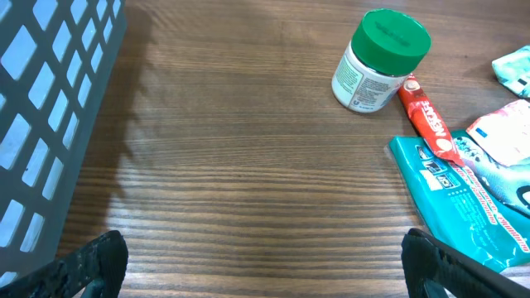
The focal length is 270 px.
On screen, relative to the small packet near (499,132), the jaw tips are lower.
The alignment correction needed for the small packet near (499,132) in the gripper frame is 0.24 m to the right and 0.03 m down.
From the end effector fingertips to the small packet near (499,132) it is 0.30 m.
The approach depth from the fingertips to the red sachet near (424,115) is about 0.20 m.
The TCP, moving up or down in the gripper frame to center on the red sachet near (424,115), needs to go 0.02 m down.
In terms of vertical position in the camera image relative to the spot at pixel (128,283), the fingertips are further up.
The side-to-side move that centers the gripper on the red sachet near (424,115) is 0.17 m to the right.
